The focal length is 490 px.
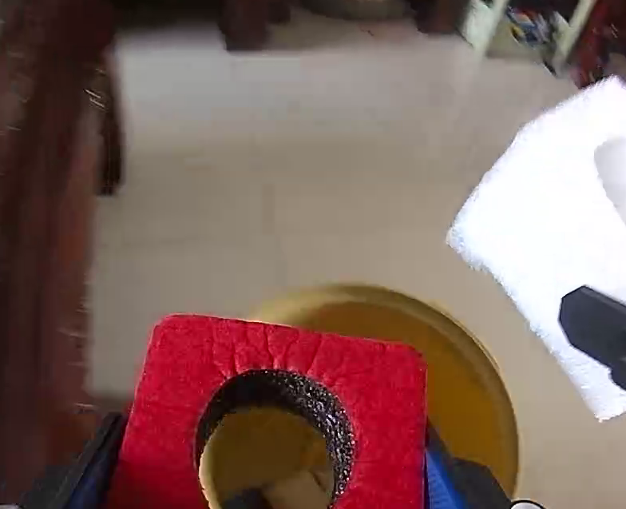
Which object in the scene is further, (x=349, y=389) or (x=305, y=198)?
(x=305, y=198)

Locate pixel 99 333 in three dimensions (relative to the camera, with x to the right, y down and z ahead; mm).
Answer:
(-301, 109, 641)

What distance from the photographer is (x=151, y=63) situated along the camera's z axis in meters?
1.023

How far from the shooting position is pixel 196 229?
77.7cm

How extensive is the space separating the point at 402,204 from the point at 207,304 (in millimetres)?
407

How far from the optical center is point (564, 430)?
69.2 centimetres

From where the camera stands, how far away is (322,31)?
1231mm

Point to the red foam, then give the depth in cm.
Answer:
(270, 481), 56.0 cm

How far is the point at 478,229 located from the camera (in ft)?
0.476

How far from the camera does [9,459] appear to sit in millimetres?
212

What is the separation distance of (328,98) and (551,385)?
2.411ft

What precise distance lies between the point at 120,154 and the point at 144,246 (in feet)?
0.518

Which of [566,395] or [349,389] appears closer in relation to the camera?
[349,389]

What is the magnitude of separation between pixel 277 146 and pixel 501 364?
0.564 m

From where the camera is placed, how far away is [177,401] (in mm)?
99

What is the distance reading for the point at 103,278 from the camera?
0.693 m

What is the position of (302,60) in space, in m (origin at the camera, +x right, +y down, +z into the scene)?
(-0.018, -0.470, 1.125)

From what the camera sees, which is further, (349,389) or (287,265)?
(287,265)
